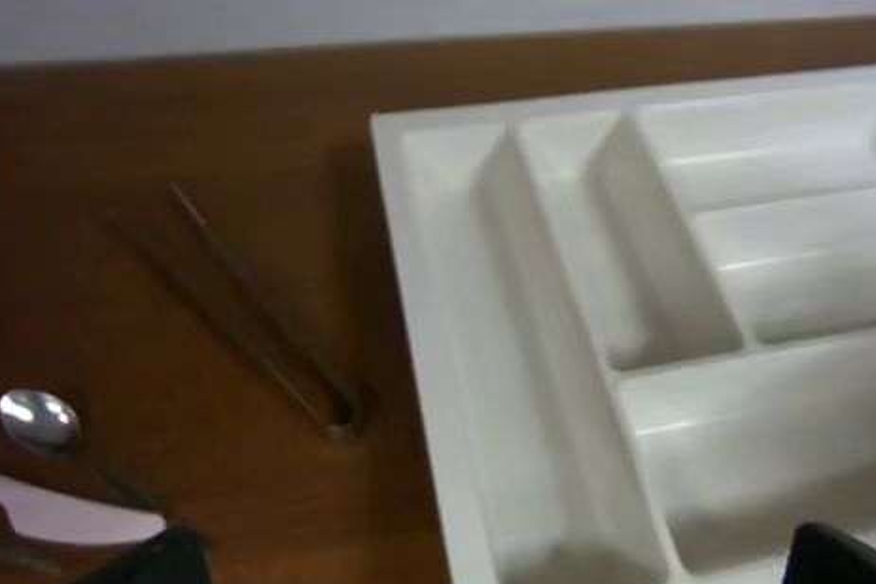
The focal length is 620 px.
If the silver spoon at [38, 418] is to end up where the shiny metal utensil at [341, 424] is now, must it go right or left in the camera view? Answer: right
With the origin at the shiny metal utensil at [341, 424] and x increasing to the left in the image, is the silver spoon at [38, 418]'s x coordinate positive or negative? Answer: positive
